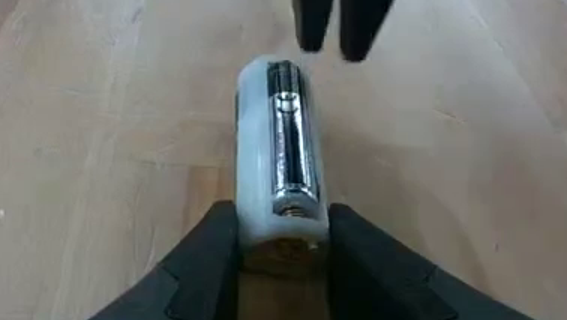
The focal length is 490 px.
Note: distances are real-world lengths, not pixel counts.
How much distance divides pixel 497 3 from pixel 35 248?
20.0 cm

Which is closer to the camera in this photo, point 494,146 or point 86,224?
point 86,224

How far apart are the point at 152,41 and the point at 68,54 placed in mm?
27

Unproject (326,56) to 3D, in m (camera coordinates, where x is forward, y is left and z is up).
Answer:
(0.165, -0.014, 0.035)

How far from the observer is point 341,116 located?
14.7 cm

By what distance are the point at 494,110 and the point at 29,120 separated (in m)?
0.141

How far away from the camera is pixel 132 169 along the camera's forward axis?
0.118 m

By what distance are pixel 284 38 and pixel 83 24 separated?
6.7cm

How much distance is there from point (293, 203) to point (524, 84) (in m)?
0.115

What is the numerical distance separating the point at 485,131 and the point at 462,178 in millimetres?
24

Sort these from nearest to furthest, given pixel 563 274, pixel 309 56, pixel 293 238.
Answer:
pixel 293 238, pixel 563 274, pixel 309 56

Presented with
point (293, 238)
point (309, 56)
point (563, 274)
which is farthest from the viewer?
point (309, 56)

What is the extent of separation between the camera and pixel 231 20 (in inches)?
6.58

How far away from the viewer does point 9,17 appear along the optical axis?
0.476 ft

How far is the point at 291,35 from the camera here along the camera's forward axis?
169mm

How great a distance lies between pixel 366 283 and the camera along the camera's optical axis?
7.9cm

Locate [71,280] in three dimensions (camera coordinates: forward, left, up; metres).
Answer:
(0.097, 0.044, -0.025)

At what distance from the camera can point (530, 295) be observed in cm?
12.0

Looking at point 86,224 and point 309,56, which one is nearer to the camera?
point 86,224

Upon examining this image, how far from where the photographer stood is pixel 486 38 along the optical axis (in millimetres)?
191

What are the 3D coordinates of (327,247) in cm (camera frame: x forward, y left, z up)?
(9.6, -0.8, -1.7)

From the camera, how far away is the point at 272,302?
104mm
